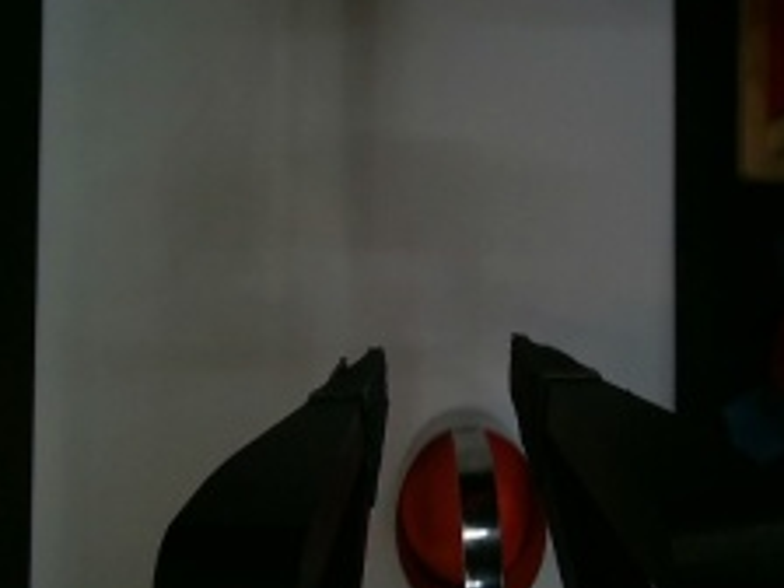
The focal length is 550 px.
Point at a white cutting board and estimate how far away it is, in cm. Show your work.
Pixel: (323, 173)
Edges: (40, 304), (673, 304)
Size in the image = 673 - 40 = 633 px
True size ~ 27.7 cm
Distance = focal length * true size / size in the image = 550 * 27.7 / 633 = 24.1 cm
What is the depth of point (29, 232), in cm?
24.6
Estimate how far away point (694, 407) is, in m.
0.247
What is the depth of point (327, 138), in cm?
24.0
